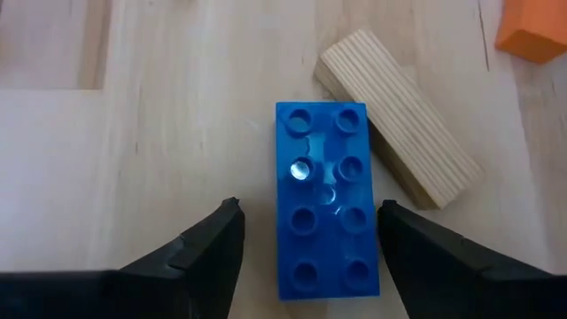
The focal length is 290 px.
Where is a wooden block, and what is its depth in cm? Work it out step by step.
Pixel: (434, 168)
Edge pixels: (337, 43), (456, 196)
Span in pixels = √((456 - 337)² + (196 - 43)²) = 194 px
Actual span ≈ 7.1 cm
Distance = focal length × actual span / span in pixels = 290 × 7.1 / 194 = 10.6 cm
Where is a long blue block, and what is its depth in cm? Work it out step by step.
Pixel: (328, 245)
Edge pixels: (322, 102), (328, 297)
Span in pixels = √((328 - 322)² + (297 - 102)²) = 195 px
Actual span ≈ 6.1 cm
Distance = focal length × actual span / span in pixels = 290 × 6.1 / 195 = 9.1 cm
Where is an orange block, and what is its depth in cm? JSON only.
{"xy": [532, 32], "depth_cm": 11.8}
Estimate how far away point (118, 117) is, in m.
0.110
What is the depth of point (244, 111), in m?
0.114
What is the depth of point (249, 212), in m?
0.108
